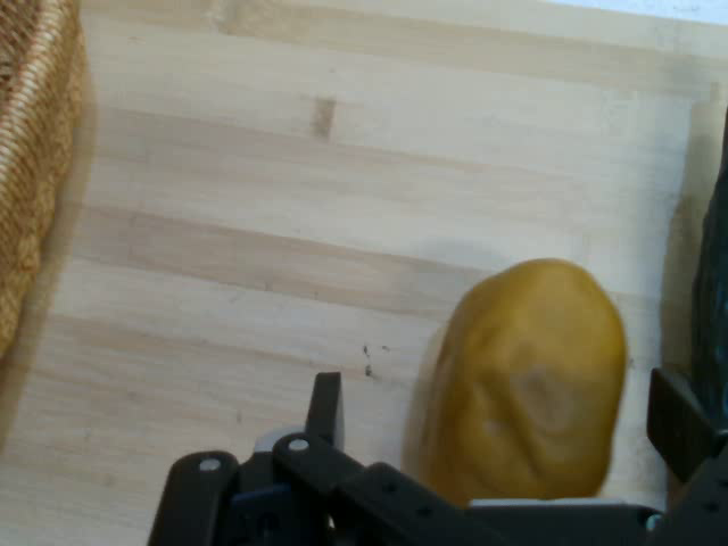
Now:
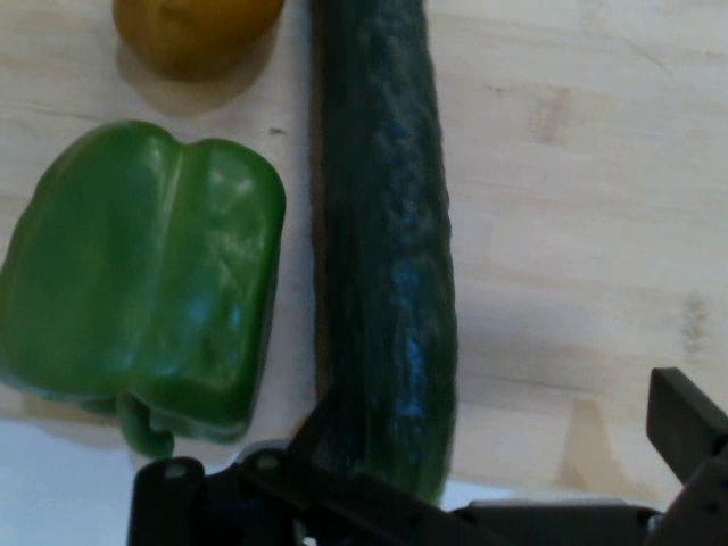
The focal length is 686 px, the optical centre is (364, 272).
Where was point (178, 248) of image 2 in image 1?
out of view
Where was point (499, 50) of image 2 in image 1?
out of view
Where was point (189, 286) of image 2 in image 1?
out of view
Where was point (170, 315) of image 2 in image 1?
out of view
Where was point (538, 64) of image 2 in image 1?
out of view
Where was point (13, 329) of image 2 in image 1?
out of view
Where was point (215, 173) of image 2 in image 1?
out of view
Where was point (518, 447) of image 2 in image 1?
out of view
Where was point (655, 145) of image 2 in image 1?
out of view
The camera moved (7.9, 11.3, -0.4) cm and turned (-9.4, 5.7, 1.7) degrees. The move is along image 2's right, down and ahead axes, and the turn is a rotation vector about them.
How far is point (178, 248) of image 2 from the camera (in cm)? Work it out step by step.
Same point in image 1: out of view, so can't triangulate
Depth by eye ≈ 17.7 cm
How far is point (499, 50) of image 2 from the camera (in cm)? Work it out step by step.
Same point in image 1: out of view, so can't triangulate
Depth by eye ≈ 25.8 cm
